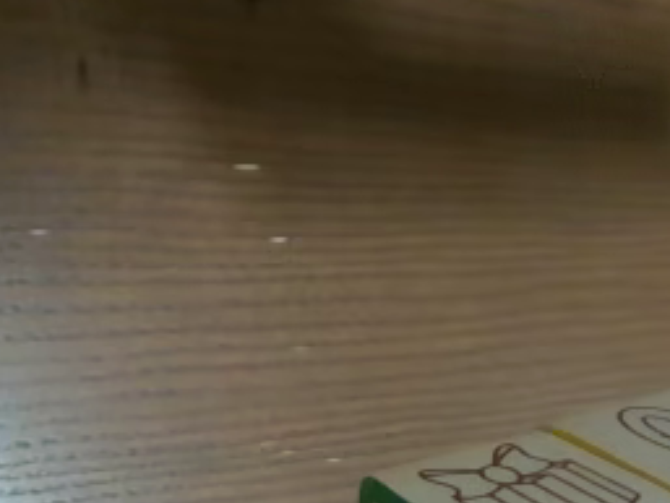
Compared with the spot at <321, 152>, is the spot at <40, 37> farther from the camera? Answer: no
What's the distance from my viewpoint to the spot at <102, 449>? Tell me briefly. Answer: 7.0 inches.
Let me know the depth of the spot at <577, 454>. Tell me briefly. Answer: Depth: 4.5 inches.
